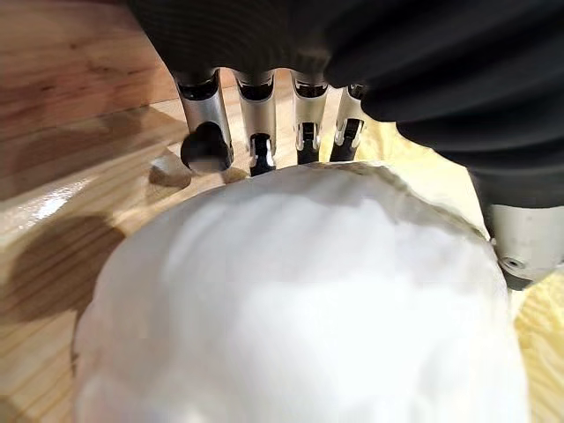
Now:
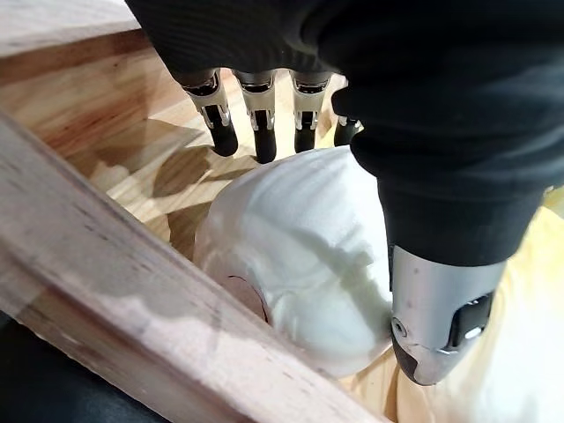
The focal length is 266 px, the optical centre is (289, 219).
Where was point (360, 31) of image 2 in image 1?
on the gripper
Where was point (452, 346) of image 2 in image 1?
moved
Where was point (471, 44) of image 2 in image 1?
on the gripper
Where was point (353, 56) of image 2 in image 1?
on the gripper
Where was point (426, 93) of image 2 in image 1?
on the gripper
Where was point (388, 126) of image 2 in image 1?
on the gripper
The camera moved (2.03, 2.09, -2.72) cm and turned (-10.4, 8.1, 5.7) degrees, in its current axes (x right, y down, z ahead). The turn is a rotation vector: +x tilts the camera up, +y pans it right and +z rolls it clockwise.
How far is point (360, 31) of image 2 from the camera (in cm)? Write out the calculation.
Match in image 1: it moves with the camera, so can't triangulate
Depth by eye: about 4.8 cm
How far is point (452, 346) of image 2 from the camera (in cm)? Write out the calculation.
Match in image 1: it moved, so can't triangulate
Depth by eye: about 8.4 cm
